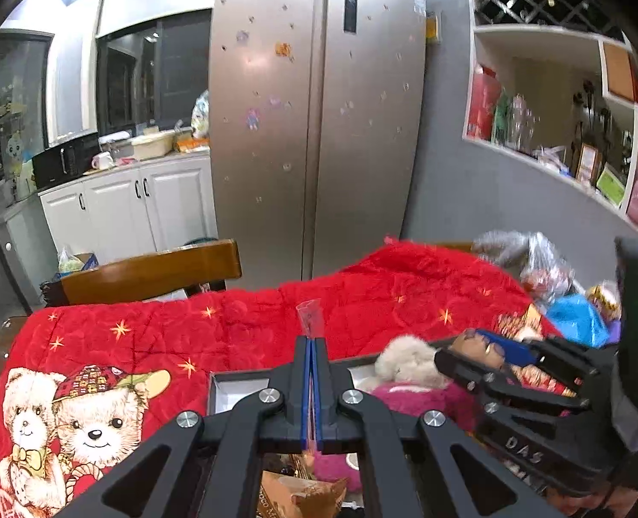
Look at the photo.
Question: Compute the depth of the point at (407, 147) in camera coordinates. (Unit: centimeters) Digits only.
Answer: 108.0

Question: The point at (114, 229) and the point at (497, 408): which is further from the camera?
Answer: point at (114, 229)

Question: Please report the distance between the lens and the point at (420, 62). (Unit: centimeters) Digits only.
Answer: 85.9

